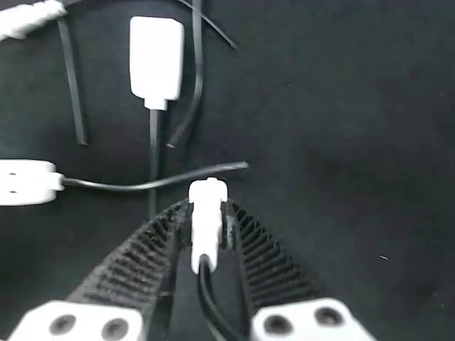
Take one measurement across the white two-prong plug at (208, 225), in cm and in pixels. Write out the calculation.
Actual size: about 1.2 cm
Edges: (191, 225), (222, 225)
Size in pixels = 222 - 191 = 31 px
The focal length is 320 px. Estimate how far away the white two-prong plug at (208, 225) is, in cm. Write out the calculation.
Depth = focal length * actual size / size in pixels = 320 * 1.2 / 31 = 12.4 cm
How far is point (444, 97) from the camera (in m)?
0.240
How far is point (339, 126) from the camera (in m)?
0.239
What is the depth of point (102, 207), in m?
0.236
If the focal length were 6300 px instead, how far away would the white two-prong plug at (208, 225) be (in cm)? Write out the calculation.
Depth = focal length * actual size / size in pixels = 6300 * 1.2 / 31 = 243.9 cm
